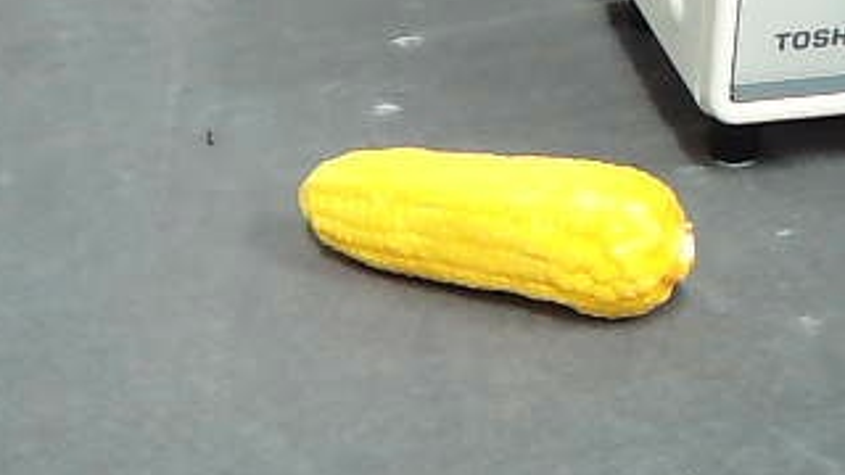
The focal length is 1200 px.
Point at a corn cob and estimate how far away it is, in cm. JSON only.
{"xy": [497, 230], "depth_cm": 35.7}
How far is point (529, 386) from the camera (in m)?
0.340
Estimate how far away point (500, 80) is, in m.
0.525
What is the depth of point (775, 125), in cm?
46.2
